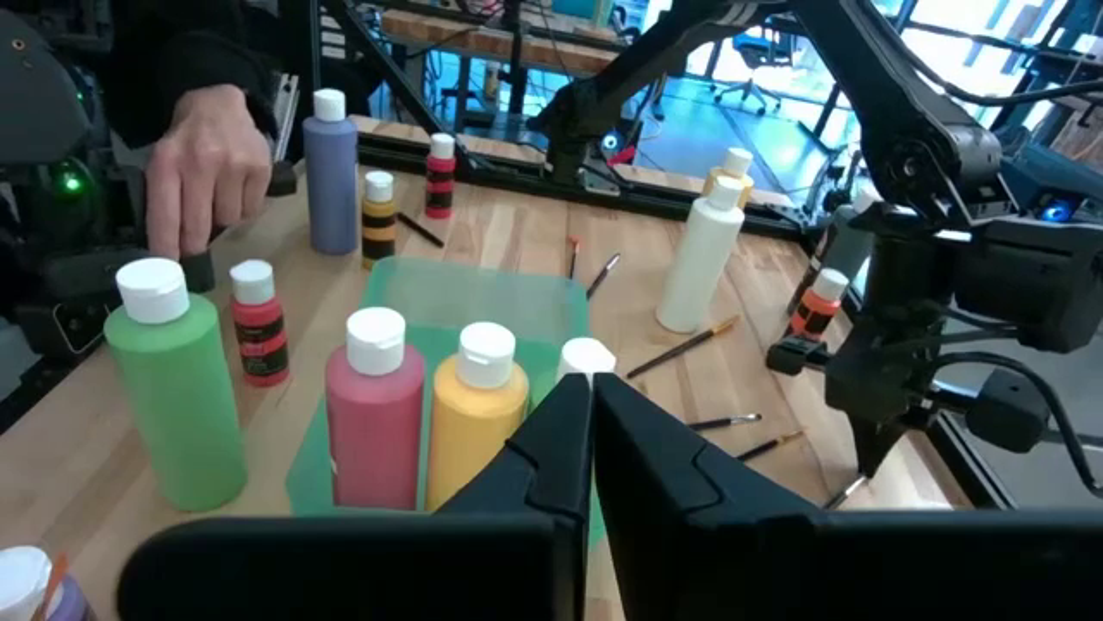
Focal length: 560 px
Is the measured width of the small white-capped purple bottle at (328, 128) above 3 inches? Reply YES or NO.
NO
With the gripper camera fixed, should the small white-capped purple bottle at (328, 128) be shifted right or left to centre it horizontally?
right
Looking at the small white-capped purple bottle at (328, 128), would the yellow bottle at (479, 382) have to come closer to the camera or go farther from it to end up there?
farther
